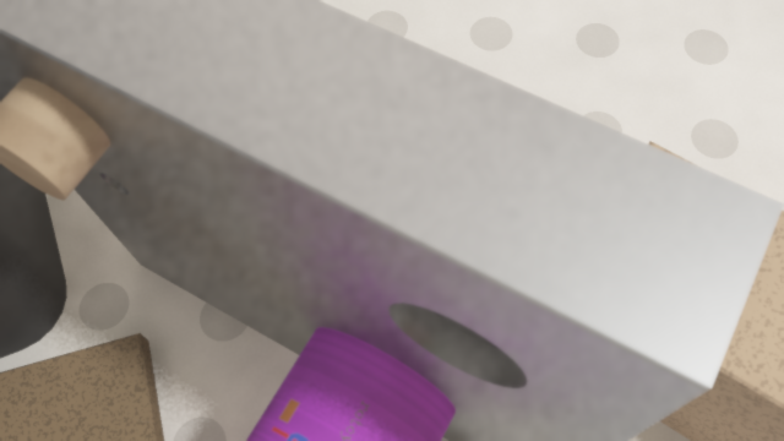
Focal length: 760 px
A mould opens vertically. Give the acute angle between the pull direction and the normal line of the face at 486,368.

Approx. 26 deg

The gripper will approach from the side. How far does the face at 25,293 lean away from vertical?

Approx. 0 deg

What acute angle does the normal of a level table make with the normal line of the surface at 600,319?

Approx. 0 deg

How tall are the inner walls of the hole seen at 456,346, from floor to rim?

Approx. 0.3 inches

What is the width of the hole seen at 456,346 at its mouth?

Approx. 1.2 inches

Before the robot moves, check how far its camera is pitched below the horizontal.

Approx. 65 deg

